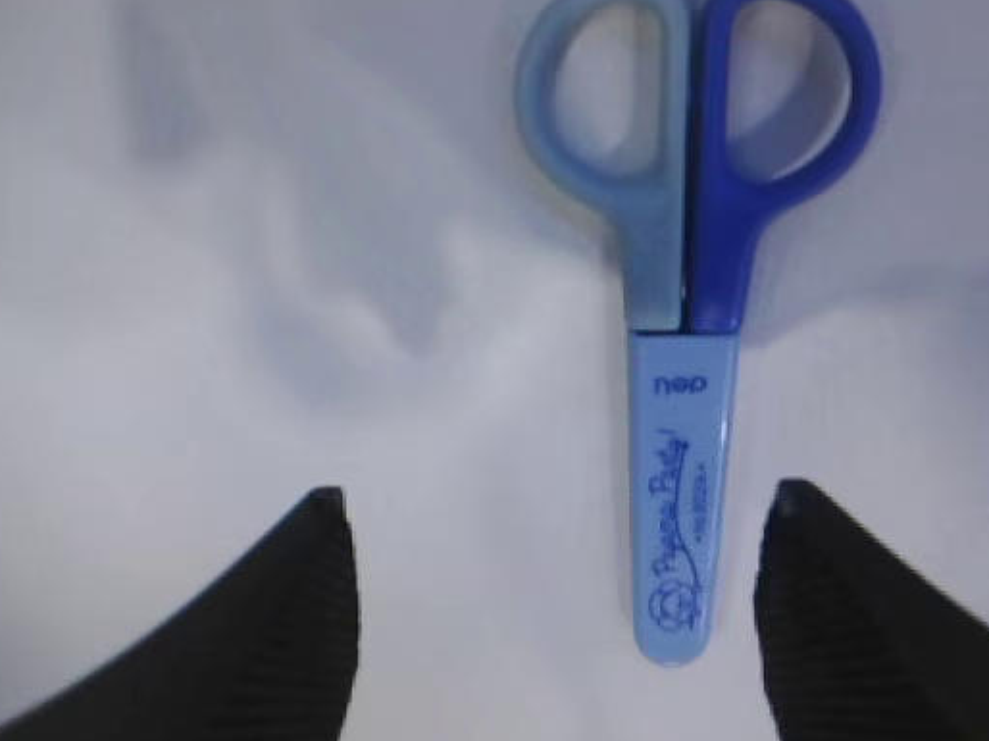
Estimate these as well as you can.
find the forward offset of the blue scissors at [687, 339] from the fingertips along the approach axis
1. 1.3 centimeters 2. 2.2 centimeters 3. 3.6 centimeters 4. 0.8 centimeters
3
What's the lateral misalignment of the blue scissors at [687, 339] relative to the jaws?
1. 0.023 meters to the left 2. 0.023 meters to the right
2
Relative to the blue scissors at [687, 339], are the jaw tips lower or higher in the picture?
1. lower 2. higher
1
